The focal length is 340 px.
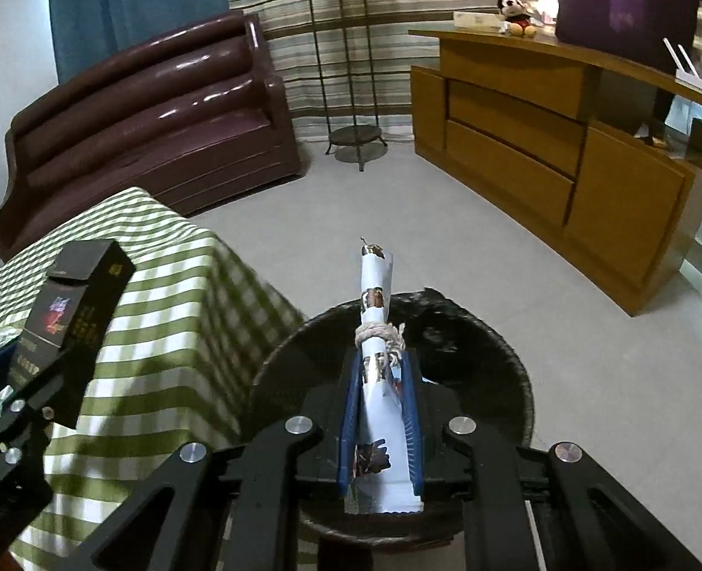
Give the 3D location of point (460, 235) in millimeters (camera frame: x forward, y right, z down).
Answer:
(1190, 395, -181)

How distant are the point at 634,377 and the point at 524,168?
76.2cm

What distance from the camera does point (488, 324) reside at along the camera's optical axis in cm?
89.5

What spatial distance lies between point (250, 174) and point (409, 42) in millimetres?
1080

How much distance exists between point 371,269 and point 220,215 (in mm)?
1595

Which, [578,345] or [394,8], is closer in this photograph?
[578,345]

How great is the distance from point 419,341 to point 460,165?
4.173ft

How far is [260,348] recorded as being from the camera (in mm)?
358

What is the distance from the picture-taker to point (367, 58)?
1555mm

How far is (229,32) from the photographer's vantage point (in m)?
1.550

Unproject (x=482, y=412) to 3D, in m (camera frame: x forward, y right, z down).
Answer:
(0.277, 0.115, 0.115)

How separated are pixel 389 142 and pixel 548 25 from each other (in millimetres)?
1131

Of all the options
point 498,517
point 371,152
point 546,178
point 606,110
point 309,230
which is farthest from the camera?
point 371,152

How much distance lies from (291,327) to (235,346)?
0.287 feet

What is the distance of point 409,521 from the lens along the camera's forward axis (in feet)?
0.611

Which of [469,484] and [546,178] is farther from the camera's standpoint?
[546,178]

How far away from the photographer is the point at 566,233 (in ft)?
3.102

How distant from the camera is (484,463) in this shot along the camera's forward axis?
0.062m

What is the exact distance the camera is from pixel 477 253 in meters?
1.110

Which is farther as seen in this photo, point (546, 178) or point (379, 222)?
point (379, 222)

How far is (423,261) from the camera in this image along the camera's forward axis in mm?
1124

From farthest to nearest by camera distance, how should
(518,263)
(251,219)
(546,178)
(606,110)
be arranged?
(251,219), (518,263), (546,178), (606,110)

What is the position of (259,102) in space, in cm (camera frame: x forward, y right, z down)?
(163.2, -51.8, -98.1)
